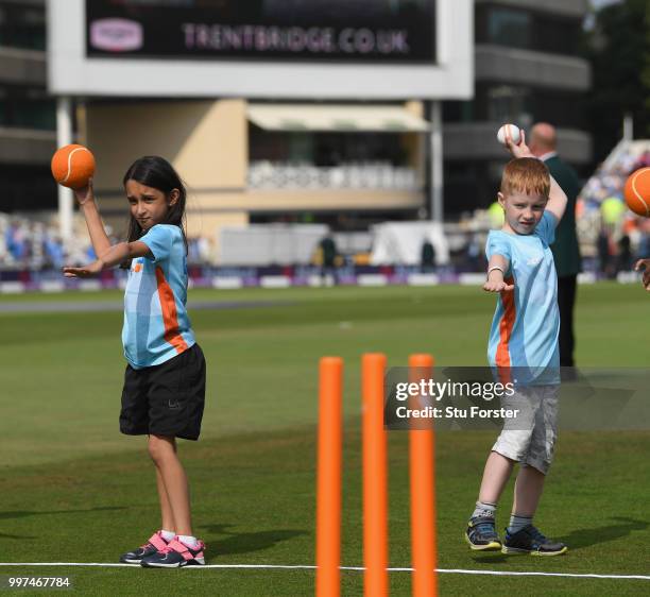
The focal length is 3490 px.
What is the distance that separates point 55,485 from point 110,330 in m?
34.7

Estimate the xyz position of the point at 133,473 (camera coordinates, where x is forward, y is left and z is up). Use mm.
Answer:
(22781, 1252, -1141)

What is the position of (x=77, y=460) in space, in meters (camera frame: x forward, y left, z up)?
(24.22, 1.72, -1.12)

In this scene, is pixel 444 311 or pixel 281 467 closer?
pixel 281 467

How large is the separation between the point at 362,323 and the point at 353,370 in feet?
62.9

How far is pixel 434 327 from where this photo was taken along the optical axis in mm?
55562

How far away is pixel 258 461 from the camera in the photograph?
2384cm

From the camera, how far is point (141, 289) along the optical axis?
15.7 m

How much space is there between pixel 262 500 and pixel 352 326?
37.0 m

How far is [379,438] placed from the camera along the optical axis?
1103 centimetres

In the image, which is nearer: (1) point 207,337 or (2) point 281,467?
(2) point 281,467

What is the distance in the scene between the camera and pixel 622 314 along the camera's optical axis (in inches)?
2447

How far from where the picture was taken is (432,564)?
1098 centimetres

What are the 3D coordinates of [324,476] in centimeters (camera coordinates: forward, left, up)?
(1103, 0, -56)

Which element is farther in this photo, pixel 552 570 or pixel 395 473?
pixel 395 473

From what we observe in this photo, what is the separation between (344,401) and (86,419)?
3.93m

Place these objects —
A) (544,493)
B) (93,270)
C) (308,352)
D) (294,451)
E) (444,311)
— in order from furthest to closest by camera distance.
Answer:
(444,311) > (308,352) > (294,451) > (544,493) > (93,270)

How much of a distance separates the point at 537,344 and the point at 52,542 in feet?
9.76

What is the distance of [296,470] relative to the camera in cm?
2287

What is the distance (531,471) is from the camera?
15.9 meters

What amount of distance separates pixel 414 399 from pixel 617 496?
25.4 ft

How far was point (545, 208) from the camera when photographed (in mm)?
17125

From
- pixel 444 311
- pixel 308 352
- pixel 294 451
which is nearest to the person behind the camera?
pixel 294 451
